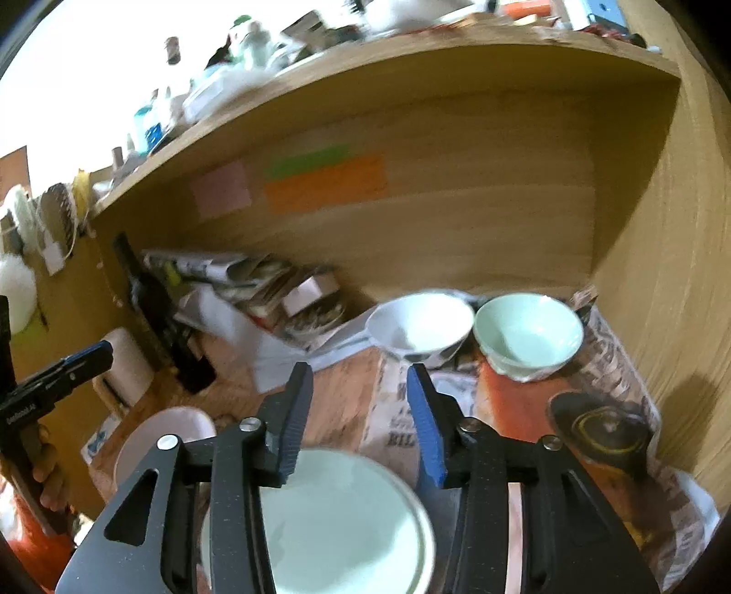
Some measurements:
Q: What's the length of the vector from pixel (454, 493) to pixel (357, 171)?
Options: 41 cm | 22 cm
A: 41 cm
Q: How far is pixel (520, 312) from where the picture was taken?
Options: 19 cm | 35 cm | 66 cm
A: 35 cm
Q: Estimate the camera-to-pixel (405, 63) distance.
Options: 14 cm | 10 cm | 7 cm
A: 14 cm
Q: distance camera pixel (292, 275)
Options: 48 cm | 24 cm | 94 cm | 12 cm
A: 48 cm
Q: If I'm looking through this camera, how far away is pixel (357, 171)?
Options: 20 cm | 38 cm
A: 38 cm
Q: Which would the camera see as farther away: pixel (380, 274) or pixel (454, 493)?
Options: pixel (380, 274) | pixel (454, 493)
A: pixel (380, 274)
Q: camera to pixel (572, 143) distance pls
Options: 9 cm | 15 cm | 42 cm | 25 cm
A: 25 cm
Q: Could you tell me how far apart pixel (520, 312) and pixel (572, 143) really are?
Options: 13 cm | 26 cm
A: 26 cm
